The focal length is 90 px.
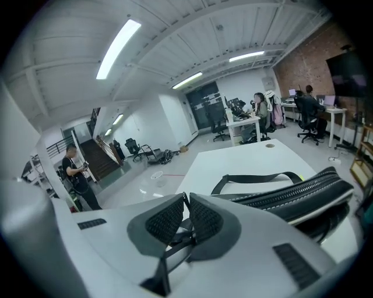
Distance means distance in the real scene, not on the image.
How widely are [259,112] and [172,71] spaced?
2620 millimetres

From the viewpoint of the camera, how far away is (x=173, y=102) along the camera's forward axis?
3136 mm

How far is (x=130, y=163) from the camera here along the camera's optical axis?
3160 millimetres

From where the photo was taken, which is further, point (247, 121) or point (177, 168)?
point (177, 168)

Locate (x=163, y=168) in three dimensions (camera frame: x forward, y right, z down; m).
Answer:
(2.413, -0.676, 0.477)

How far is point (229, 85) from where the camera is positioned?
2930 mm

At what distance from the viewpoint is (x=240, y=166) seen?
371 millimetres

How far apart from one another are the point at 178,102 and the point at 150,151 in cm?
233.5

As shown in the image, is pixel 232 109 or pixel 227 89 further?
pixel 227 89

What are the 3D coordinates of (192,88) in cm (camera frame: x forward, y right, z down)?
(337.5, 26.0, -281.8)

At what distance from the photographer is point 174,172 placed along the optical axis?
201.3 centimetres

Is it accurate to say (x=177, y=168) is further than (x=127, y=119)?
No

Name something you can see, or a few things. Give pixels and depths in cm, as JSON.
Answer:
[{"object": "strap", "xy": [256, 177], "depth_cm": 25.9}]

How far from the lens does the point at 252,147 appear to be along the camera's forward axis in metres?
0.461

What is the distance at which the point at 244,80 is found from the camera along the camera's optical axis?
261.1 cm

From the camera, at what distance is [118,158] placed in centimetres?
314.0

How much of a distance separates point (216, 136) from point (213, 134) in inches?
27.89

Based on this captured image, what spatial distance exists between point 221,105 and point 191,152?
8.637 feet
